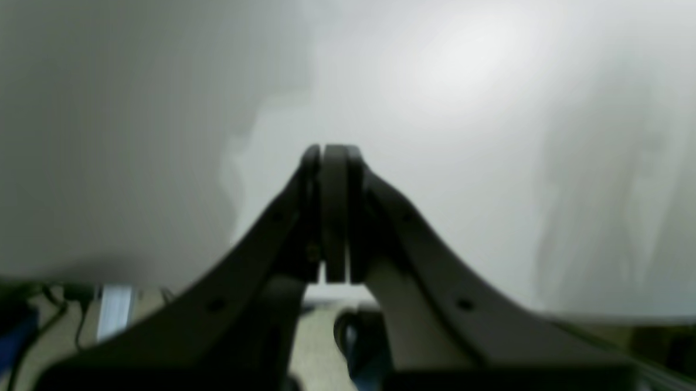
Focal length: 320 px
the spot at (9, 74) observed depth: 15 centimetres
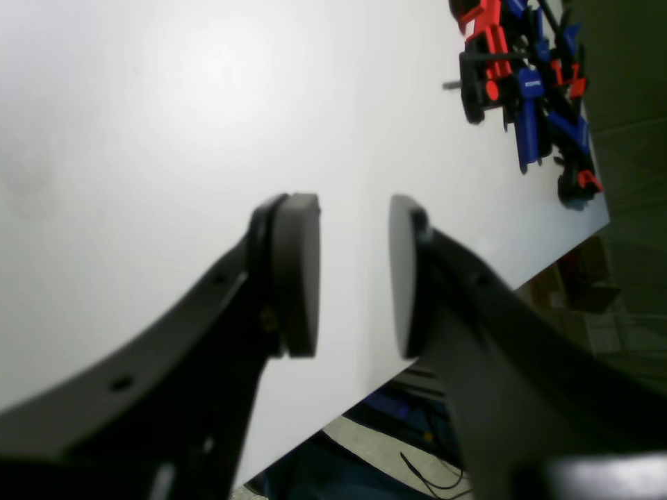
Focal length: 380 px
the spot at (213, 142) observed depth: 26 centimetres
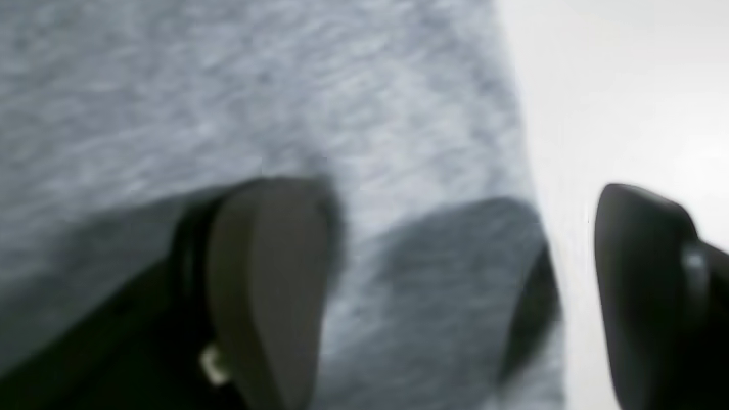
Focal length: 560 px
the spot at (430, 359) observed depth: 12 centimetres
